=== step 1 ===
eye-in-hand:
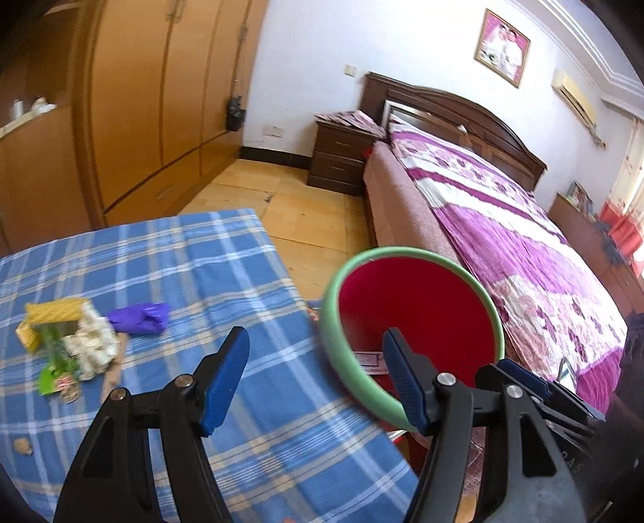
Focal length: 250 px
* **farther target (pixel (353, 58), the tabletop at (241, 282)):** Pixel (353, 58).
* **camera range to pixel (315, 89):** 166 cm.
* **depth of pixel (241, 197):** 153 cm.
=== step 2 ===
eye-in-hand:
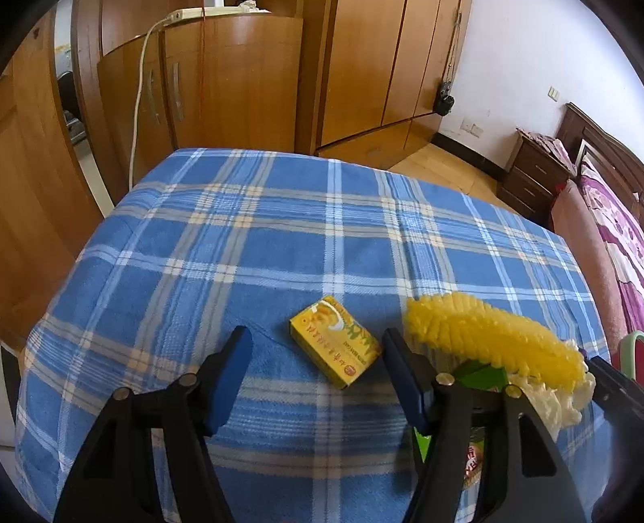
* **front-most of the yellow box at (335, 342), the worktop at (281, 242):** The yellow box.
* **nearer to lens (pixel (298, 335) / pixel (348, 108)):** Pixel (298, 335).
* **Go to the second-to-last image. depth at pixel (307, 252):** 126 cm.
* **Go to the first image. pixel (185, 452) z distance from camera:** 4 cm.
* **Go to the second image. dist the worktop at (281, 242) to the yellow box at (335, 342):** 8 cm.
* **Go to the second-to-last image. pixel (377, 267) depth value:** 34 cm.
